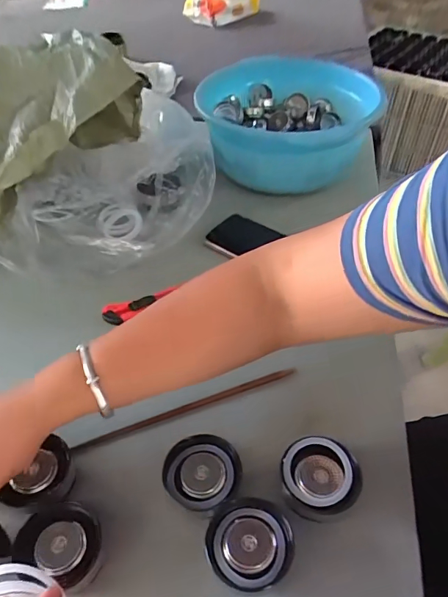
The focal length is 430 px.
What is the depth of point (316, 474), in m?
0.362
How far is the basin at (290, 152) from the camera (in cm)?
70.4
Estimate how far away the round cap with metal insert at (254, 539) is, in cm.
35.4
